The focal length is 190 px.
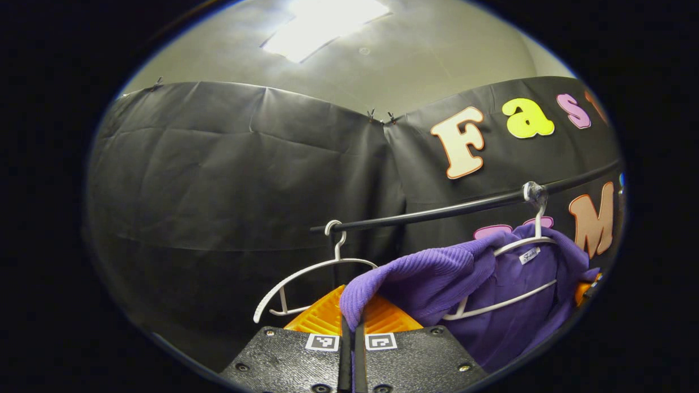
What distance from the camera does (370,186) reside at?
722 millimetres

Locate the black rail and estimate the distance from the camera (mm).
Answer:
[444, 210], 233 mm

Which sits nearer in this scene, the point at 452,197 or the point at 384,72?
the point at 452,197

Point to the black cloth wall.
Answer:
(217, 181)

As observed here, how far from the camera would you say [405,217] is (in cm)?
26.5

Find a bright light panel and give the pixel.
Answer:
(322, 22)

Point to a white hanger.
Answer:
[525, 243]

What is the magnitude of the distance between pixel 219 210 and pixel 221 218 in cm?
2.2

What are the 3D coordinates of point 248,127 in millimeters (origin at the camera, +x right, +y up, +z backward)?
(-321, 247, -472)

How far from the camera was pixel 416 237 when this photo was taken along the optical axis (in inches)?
28.50

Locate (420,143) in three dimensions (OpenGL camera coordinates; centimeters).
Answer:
(34.7, 30.0, -81.3)

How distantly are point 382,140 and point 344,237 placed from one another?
73.5 cm

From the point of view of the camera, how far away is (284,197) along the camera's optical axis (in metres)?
0.471

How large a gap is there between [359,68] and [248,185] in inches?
77.94

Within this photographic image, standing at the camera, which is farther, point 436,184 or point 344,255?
point 436,184

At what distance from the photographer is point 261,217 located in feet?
1.346

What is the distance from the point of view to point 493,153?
0.515 m

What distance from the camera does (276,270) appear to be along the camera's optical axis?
15.30 inches

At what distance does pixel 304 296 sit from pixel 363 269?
0.237m

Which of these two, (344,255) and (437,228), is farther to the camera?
(437,228)

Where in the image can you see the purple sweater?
[501, 294]

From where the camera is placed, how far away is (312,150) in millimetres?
598
